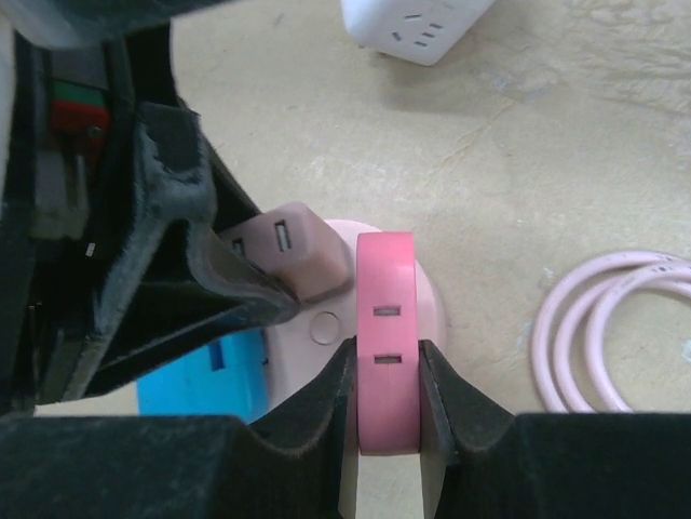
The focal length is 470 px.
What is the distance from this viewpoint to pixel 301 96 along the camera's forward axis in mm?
276

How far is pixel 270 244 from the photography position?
0.17 metres

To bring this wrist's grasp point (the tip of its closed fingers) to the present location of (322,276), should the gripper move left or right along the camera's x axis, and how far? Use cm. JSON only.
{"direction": "left", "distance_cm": 2.3}

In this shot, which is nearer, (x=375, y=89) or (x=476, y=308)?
(x=476, y=308)

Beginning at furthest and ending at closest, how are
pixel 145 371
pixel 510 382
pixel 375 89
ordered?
1. pixel 375 89
2. pixel 510 382
3. pixel 145 371

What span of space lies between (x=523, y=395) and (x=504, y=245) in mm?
69

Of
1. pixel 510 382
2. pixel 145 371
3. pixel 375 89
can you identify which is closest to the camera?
pixel 145 371

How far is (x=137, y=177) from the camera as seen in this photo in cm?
7.8

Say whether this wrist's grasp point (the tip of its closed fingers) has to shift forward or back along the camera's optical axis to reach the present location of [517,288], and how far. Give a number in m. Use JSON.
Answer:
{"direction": "forward", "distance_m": 0.064}

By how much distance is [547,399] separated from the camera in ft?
0.63

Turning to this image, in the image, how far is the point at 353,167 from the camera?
25.4cm

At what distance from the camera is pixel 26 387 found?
0.410ft

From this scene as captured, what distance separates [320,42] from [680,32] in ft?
0.63

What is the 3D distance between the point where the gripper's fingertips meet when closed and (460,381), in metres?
0.04

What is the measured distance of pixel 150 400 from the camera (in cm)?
20.7

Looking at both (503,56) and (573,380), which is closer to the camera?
(573,380)

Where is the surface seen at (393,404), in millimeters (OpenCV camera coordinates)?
(13, 37, 119)

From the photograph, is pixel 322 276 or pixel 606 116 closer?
pixel 322 276

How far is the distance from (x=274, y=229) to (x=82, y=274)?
2.87 inches

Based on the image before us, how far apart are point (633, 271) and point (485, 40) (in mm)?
144

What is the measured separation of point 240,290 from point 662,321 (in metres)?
0.17

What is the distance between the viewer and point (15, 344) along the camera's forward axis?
102 millimetres

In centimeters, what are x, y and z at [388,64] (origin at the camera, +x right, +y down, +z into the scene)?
(2.4, -11.0, 26.3)

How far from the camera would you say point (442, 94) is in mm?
248

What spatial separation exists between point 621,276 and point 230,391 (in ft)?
0.58

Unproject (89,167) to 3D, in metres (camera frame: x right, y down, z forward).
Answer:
(-0.043, -0.016, 0.085)

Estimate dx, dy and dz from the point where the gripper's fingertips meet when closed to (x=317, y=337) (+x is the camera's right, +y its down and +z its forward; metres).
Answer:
(-0.026, 0.006, 0.058)
